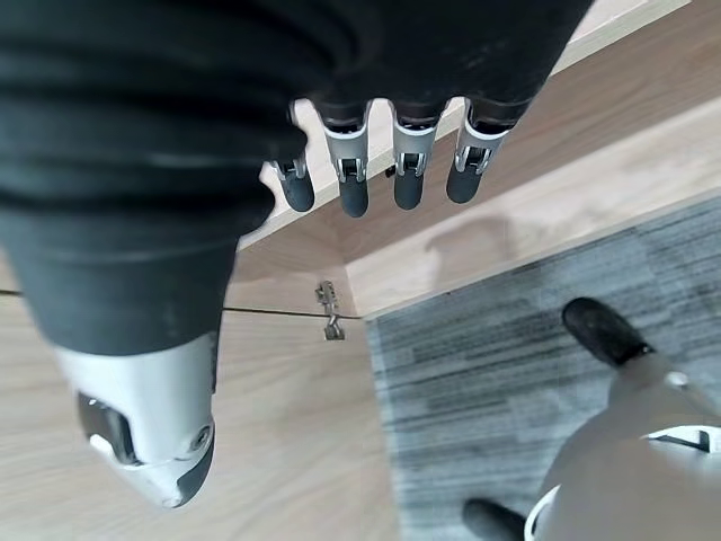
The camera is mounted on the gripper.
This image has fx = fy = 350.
Query: what's the real distance the point at (156, 484) to the point at (264, 504)
(in inches) Number only.
Result: 17.6
Query: distance camera the point at (316, 420)
(in inches) Number only.
Result: 21.3
Query: Give me the depth of the point at (453, 382). (in inches) Number only.
Result: 25.5
Query: Find out if the point at (382, 503) is farther than 60in from the camera
Result: Nope.
Query: camera distance: the point at (264, 504) less than the point at (156, 484)?
Result: Nope.
Query: Checking: how far is the point at (356, 98) from my camera right now? (in inches) Number only.
Result: 3.0
Query: please estimate depth for the point at (148, 265)
(in inches) Number only.
Result: 1.8
Query: How far is it from the point at (382, 503) over to the point at (453, 382)? (in inches) Number only.
Result: 11.6
